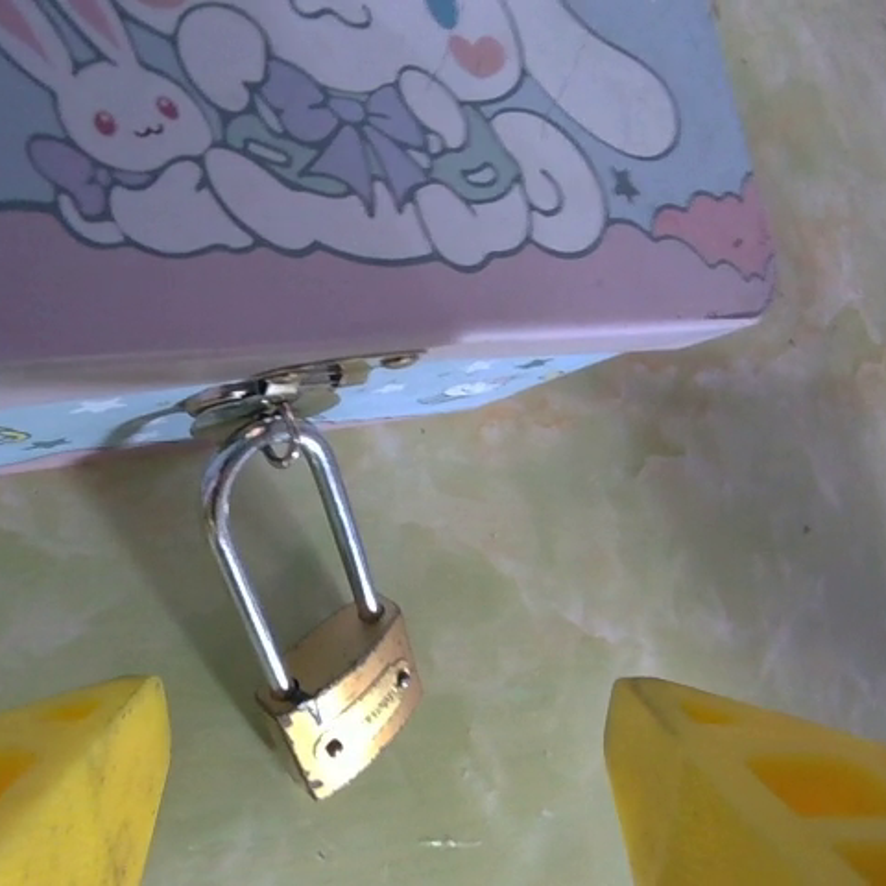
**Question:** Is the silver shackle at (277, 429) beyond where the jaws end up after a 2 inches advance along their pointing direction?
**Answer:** Nope

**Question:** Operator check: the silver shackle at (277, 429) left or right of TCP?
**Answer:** Left

